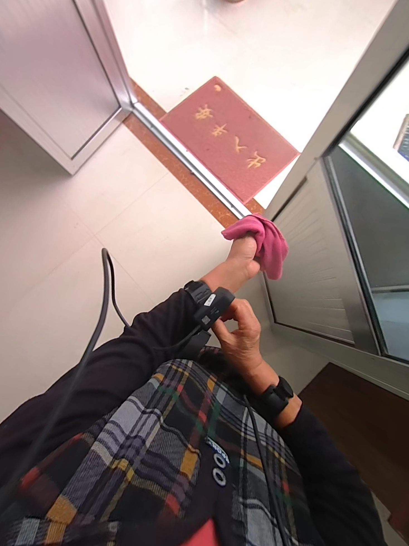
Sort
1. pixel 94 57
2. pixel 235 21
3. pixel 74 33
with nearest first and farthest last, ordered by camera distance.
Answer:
pixel 74 33 < pixel 94 57 < pixel 235 21

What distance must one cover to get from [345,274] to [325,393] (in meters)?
0.617

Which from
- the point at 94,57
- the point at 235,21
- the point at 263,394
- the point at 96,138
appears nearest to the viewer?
the point at 263,394

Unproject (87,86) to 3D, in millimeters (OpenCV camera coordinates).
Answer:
(-650, -1035, 1210)

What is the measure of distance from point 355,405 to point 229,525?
79.9cm

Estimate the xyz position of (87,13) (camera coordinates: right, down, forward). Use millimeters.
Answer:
(-534, -1186, 997)

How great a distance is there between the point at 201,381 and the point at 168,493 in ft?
0.491

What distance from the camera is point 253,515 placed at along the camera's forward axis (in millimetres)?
190

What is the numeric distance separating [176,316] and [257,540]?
246mm

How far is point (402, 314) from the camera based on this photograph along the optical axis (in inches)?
30.25

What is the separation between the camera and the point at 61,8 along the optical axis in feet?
3.059

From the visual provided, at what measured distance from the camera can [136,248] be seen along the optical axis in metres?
1.370

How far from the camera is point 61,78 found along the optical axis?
1.109m

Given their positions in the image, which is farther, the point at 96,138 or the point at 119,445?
the point at 96,138

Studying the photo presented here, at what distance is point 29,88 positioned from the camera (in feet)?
3.392

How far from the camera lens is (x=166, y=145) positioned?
58.92 inches

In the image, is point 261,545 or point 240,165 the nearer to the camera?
point 261,545

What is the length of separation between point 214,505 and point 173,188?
4.743 feet

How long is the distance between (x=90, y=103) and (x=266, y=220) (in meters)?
1.466

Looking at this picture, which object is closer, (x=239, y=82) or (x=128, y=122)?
(x=128, y=122)

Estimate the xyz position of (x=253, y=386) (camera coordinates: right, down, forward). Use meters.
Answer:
(0.079, 0.183, 0.352)

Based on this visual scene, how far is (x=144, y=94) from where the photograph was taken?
1499 millimetres

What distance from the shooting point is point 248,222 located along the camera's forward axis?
414 mm
